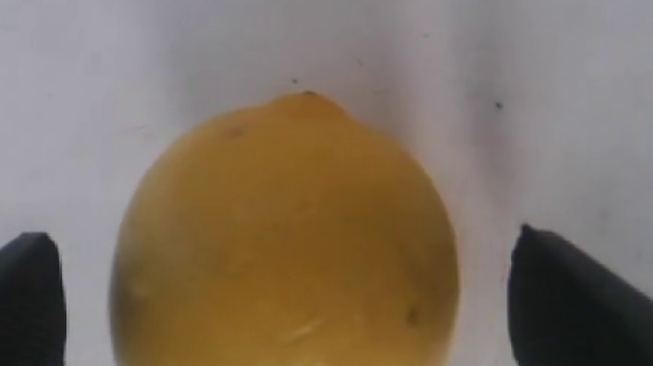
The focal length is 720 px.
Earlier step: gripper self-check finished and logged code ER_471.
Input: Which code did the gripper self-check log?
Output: ER_471
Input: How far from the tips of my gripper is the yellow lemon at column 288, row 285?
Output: 2.9 cm, roughly.
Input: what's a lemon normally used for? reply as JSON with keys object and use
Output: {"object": "lemon", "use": "flavouring food and drinks with its juice or zest"}
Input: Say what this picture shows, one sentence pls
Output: A blurry close-up of a yellow-orange, lemon-like fruit on a whitish surface between two dark gripper fingertips.
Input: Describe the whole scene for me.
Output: A rounded yellow-orange fruit, probably a lemon, sits on a pale surface with a few dark specks and faint pinkish smudges. Dark gripper fingertips show at the lower left and right edges, on either side of it. The image is a bit blurry.
